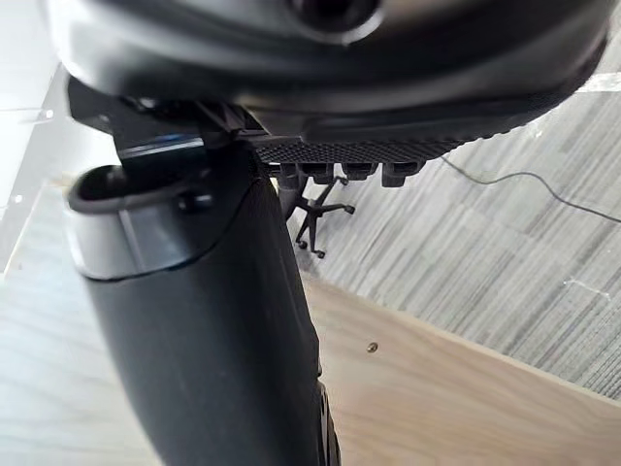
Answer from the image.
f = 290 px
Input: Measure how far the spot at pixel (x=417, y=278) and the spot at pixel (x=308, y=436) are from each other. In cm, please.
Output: 116.8
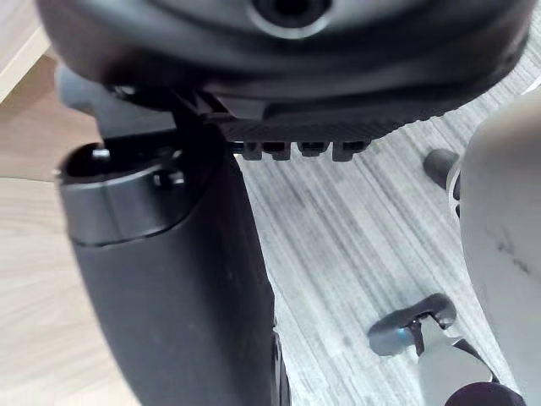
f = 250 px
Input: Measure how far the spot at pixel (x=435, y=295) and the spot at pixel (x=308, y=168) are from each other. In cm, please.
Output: 39.9
